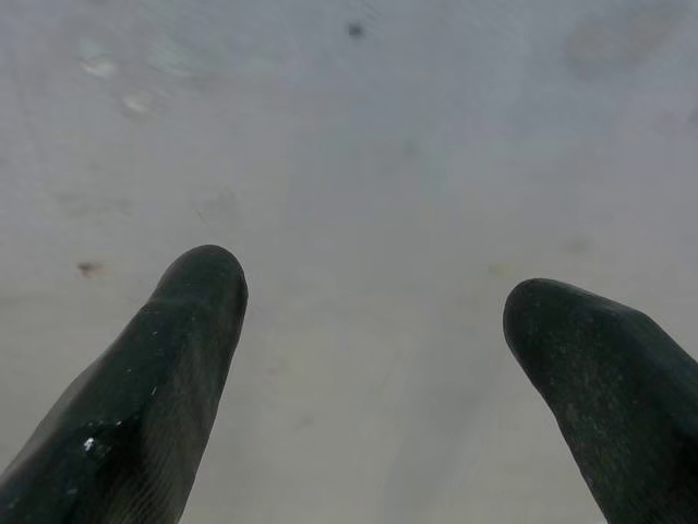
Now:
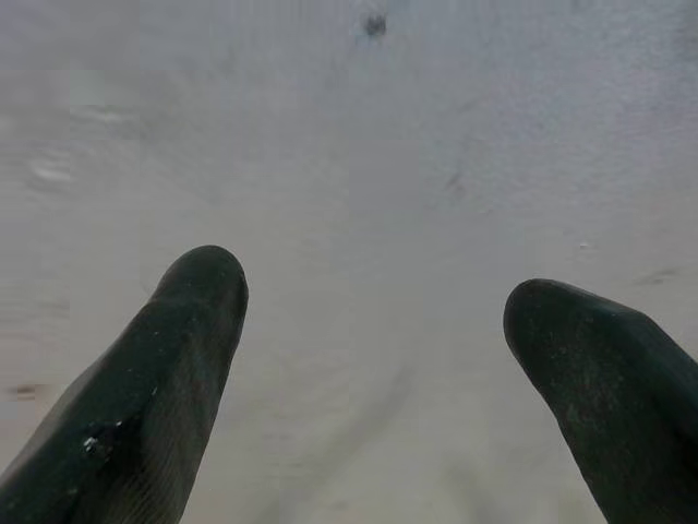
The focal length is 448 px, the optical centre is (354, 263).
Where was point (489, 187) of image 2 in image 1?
[431, 150]
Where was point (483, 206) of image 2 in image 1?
[428, 164]
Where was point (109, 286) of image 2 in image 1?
[171, 194]
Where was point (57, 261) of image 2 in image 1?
[142, 172]
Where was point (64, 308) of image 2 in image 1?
[140, 207]
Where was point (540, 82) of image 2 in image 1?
[463, 80]
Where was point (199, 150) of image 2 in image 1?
[242, 104]
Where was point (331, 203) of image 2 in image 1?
[323, 150]
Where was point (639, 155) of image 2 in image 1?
[537, 138]
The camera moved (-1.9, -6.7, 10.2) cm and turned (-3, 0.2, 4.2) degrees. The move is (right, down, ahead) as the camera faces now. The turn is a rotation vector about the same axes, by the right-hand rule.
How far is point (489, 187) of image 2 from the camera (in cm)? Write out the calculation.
In image 1: (431, 150)
Lens distortion: small
Corrected for the turn = (431, 150) rotated by (3, -0.2, -4.2) degrees = (421, 119)
Disparity in x = 421 - 489 = -68 px
Pixels from centre = 421 - 354 = 67 px
Depth = (focal length * move right - pixels from centre * move ahead) / disparity = (448 * (-1.9) - 67 * 10.2) / (-68) = (-851.2 - 683.4) / (-68) = -1534.6 / (-68) = 22.6 cm
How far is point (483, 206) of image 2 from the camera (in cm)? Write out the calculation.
In image 1: (428, 164)
Lens distortion: small
Corrected for the turn = (428, 164) rotated by (3, -0.2, -4.2) degrees = (419, 134)
Disparity in y = 134 - 206 = -72 px
Pixels from centre = 134 - 263 = -129 px
Depth = (focal length * move down - pixels from centre * move ahead) / disparity = (448 * (-6.7) - (-129) * 10.2) / (-72) = (-3001.6 - (-1315.8)) / (-72) = -1685.8 / (-72) = 23.4 cm
